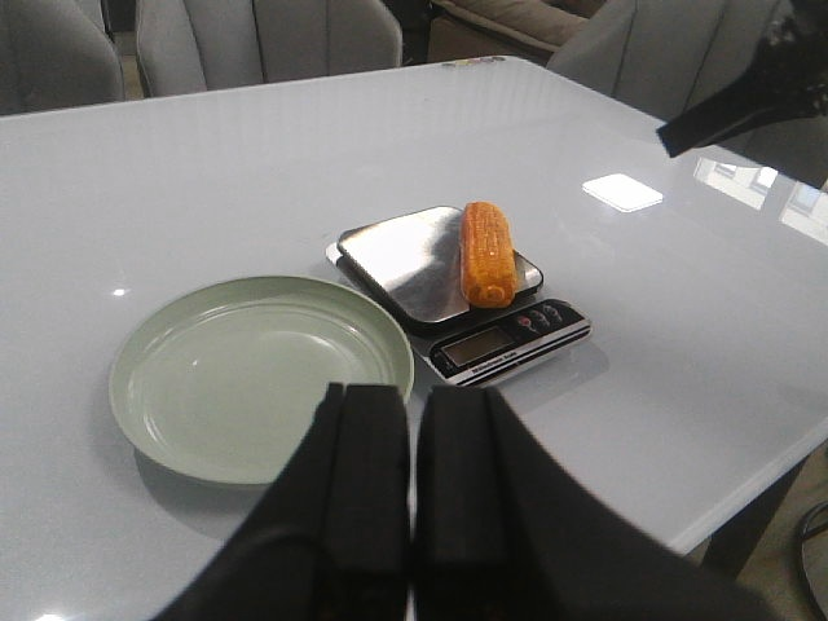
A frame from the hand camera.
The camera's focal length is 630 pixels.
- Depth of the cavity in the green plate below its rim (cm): 2.1
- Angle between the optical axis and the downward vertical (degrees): 51
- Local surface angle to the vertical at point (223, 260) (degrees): 90
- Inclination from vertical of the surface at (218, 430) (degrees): 88
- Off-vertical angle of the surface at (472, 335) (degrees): 88
